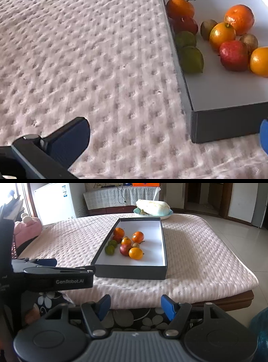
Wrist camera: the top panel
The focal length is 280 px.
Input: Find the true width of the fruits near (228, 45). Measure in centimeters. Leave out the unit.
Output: 3.3
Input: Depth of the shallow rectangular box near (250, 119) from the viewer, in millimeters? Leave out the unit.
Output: 218
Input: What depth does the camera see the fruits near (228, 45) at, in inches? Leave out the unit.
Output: 11.5
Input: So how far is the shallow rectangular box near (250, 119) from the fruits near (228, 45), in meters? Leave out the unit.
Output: 0.097
